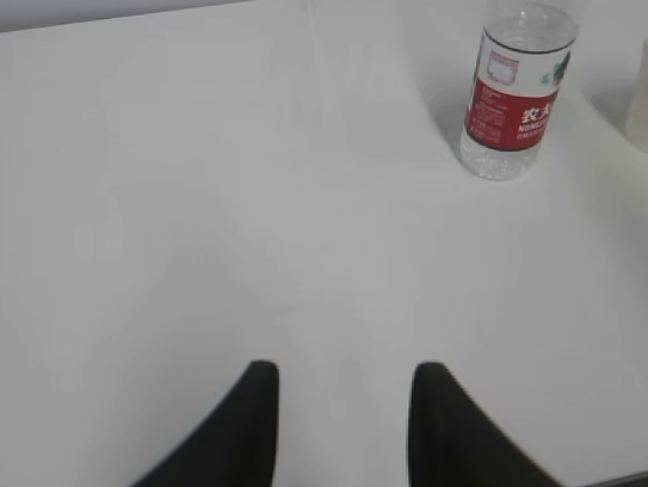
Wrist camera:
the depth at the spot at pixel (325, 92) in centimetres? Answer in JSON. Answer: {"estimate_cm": 56.2}
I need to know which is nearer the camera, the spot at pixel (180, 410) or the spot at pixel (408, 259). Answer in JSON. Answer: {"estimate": "spot at pixel (180, 410)"}
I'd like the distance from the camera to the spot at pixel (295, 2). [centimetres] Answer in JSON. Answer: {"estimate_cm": 67.0}
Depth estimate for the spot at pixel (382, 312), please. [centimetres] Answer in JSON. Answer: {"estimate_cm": 40.0}
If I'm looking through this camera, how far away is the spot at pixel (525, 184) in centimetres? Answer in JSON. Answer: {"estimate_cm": 46.9}
